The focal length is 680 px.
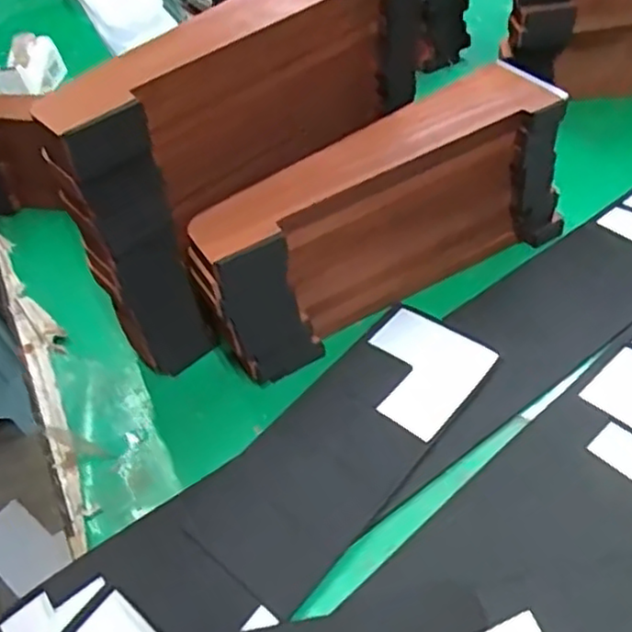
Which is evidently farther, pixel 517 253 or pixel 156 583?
pixel 517 253

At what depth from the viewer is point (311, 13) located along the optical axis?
448mm

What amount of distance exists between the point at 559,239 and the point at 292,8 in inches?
11.82

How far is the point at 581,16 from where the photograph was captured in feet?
2.198

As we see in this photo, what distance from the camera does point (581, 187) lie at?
2.025ft

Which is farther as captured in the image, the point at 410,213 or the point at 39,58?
the point at 39,58

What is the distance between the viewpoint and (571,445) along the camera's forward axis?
454mm

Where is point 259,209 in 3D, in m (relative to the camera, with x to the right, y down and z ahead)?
(-0.037, -0.069, 0.443)

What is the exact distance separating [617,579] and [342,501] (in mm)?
163

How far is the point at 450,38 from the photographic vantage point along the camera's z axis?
790mm

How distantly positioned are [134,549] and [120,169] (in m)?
0.231

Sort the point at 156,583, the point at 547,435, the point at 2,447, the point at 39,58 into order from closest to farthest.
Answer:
the point at 156,583, the point at 547,435, the point at 39,58, the point at 2,447

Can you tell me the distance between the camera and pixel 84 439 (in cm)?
48.7

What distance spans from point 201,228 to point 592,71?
1.652ft

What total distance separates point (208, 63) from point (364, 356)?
0.231 meters

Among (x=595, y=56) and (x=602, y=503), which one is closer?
(x=602, y=503)

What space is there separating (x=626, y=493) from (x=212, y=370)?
0.298 metres

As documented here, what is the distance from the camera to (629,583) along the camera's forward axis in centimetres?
39.2

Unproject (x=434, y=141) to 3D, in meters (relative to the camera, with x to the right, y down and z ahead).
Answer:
(0.084, -0.123, 0.479)

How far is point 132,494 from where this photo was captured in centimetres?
46.8

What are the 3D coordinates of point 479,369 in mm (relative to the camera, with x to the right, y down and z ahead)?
(118, 39, 499)

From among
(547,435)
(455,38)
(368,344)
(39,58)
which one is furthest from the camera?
(39,58)

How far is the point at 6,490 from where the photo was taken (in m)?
1.305
